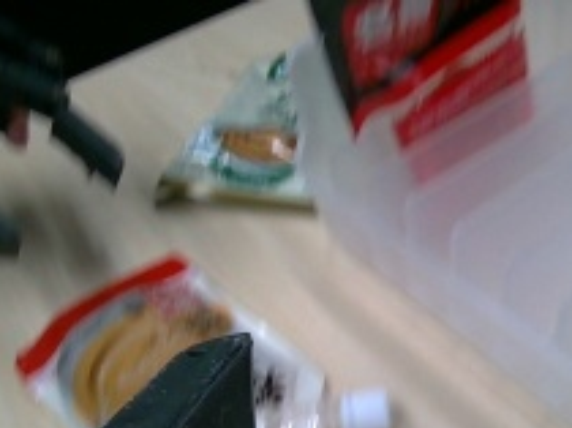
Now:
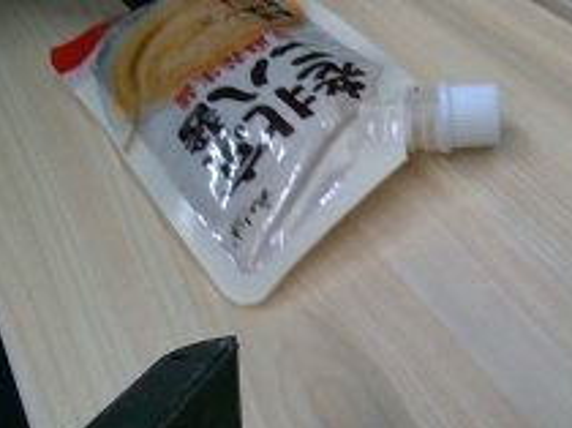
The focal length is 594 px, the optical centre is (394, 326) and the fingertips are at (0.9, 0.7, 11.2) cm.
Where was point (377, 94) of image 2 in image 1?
[294, 396]
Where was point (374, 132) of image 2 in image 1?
out of view
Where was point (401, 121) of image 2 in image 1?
[317, 422]
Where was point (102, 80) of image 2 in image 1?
[63, 387]
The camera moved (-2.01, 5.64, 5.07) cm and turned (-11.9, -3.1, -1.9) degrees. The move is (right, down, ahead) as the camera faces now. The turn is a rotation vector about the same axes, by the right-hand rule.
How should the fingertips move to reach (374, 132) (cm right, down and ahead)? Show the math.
Same point in image 1: out of view, so can't triangulate
Depth ≈ 17.1 cm
Right of the camera = (x - centre x) * depth / focal length = (374 - 394) * 17.1 / 594 = -0.6 cm
Down from the camera = (y - centre y) * depth / focal length = (132 - 326) * 17.1 / 594 = -5.6 cm
Offset = (right, down, depth) - fingertips = (-0.6, -5.6, 17.1) - (0.9, 0.7, 11.2) = (-1.5, -6.3, 5.9) cm
Would the fingertips close on that exact spot? no
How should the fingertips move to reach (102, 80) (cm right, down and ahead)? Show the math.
Same point in image 1: (63, 387)
Lens distortion: small
Corrected for the turn = (63, 387) rotated by (11.9, 3.1, 1.9) degrees = (104, 253)
Disparity in y = 253 - 80 = 173 px
Pixels from centre = 253 - 326 = -73 px
Depth = (focal length * move down - pixels from centre * move ahead) / disparity = (594 * 5.64 - (-73) * 5.07) / 173 = (3350.16 - (-370.11)) / 173 = 3720.27 / 173 = 21.5 cm
Right of the camera ≈ -10.7 cm
Down from the camera ≈ -9.0 cm
Offset = (right, down, depth) - fingertips = (-10.7, -9.0, 21.5) - (0.9, 0.7, 11.2) = (-11.6, -9.7, 10.3) cm
Would the fingertips close on that exact spot? no
